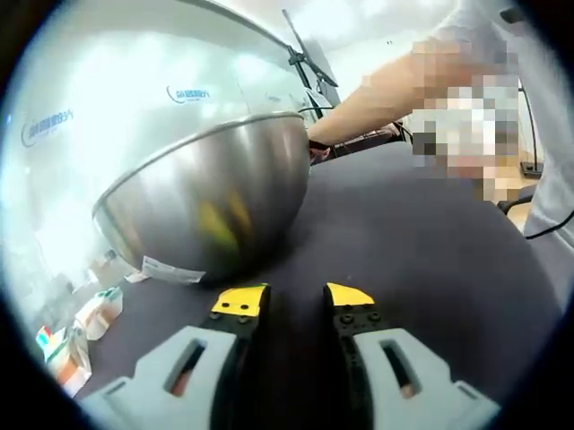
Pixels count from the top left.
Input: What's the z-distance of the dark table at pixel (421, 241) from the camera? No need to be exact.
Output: About 132 mm
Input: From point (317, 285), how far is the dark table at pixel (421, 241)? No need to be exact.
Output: About 95 mm
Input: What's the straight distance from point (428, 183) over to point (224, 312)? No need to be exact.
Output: About 284 mm
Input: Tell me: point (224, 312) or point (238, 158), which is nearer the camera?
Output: Point (224, 312)
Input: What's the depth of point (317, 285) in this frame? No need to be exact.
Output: About 140 mm
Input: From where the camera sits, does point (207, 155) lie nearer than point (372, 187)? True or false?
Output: True
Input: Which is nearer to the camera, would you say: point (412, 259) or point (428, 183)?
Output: Point (412, 259)
